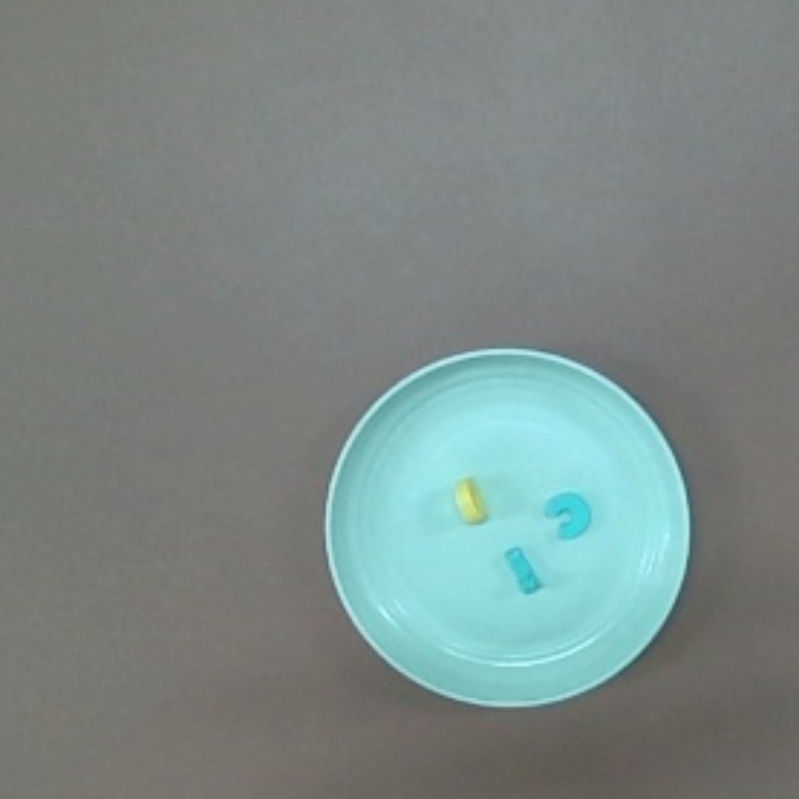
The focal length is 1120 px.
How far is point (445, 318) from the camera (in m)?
0.609
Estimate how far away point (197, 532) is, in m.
0.636
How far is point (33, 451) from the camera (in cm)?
62.7
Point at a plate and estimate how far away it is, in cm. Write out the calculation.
Pixel: (509, 506)
Edges: (327, 527), (687, 527)
Span in the image = 687 - 327 = 360 px
Real span ~ 19.7 cm
Distance = focal length * real span / span in the image = 1120 * 19.7 / 360 = 61.3 cm
